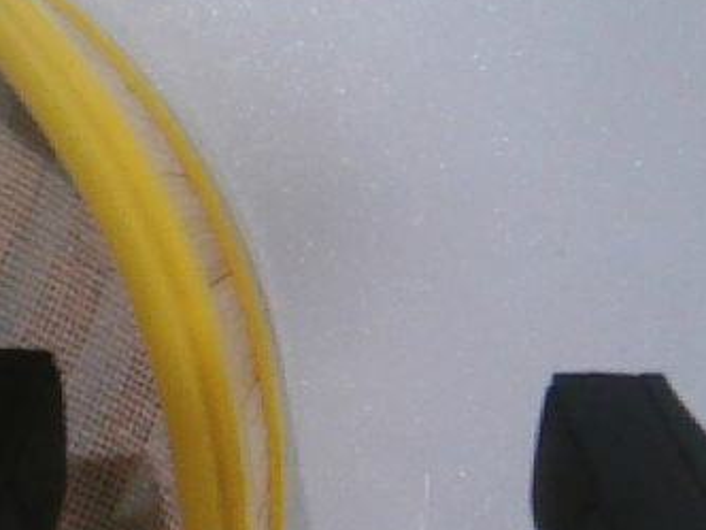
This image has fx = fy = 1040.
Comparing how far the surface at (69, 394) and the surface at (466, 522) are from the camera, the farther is the surface at (466, 522).
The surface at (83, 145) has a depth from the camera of 4.8 in.
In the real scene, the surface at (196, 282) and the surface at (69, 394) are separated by 1.8 in, point to point.
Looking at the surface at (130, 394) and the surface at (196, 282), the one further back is the surface at (130, 394).
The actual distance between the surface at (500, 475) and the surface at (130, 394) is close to 2.7 in.
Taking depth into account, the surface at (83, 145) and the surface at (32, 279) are 1.8 in apart.
